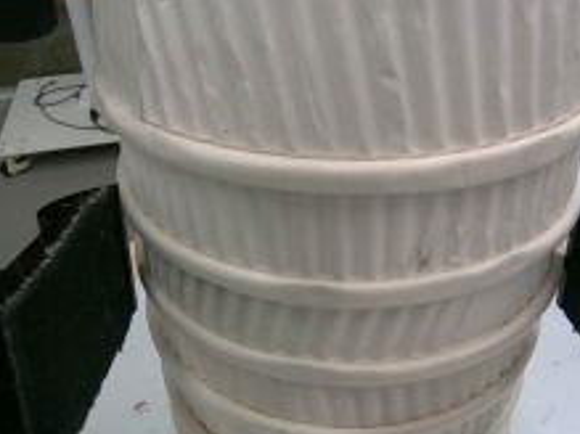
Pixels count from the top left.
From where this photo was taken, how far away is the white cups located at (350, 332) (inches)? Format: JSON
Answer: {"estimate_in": 3.0}
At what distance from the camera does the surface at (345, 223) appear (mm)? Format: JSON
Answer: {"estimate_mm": 67}
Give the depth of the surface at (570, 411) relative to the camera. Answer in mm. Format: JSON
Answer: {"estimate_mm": 362}
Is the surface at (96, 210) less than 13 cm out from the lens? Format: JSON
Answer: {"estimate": true}
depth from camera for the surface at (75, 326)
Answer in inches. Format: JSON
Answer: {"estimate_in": 3.2}
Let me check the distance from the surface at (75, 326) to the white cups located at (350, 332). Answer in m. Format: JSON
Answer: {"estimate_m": 0.039}
